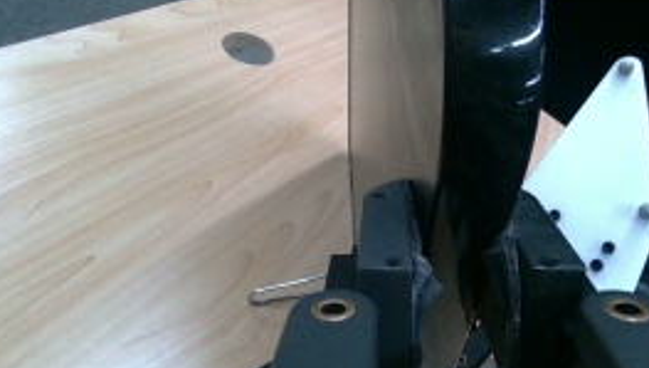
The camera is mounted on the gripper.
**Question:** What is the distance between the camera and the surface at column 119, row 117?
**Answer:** 16.7 inches.

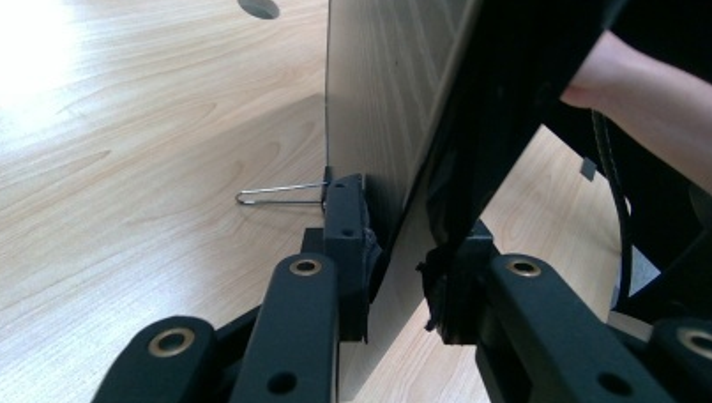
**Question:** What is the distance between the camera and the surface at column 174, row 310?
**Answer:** 9.3 inches.

